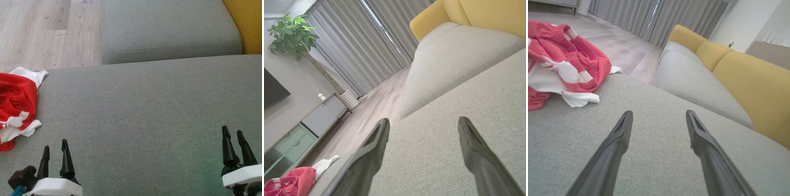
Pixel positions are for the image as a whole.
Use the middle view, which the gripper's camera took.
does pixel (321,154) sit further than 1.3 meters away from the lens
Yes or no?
Yes
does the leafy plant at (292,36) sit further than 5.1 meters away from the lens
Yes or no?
No
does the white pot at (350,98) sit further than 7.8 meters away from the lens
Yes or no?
No
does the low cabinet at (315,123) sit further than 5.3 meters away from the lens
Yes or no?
No
